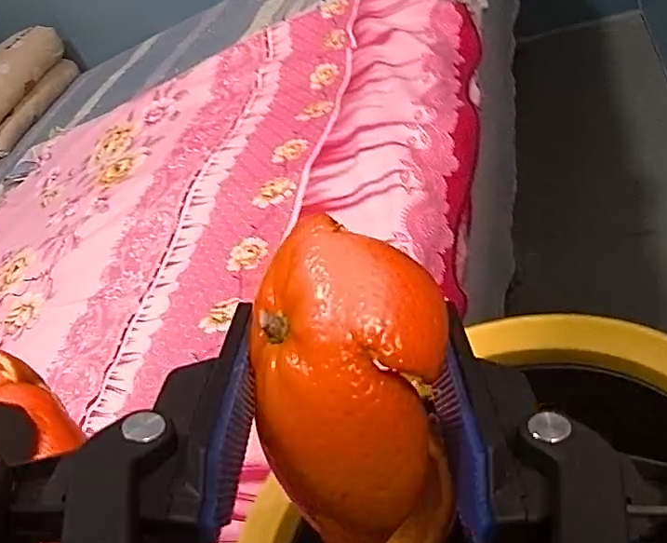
sensor-to-surface at <660, 290> distance: 84.0 cm
more distant of the surface at <544, 28> / the surface at <606, 157>: The surface at <544, 28>
farther object (the surface at <317, 371> | the surface at <182, 332>): The surface at <182, 332>
farther target (the surface at <66, 281>, the surface at <288, 197>): The surface at <66, 281>
